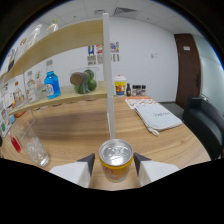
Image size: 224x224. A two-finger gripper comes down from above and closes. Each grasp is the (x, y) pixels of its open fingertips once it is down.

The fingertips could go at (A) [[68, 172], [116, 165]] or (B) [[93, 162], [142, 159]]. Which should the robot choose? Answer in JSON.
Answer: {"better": "B", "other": "finger_hits_object"}

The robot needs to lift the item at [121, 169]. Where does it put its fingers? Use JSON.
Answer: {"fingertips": [[95, 160], [140, 158]]}

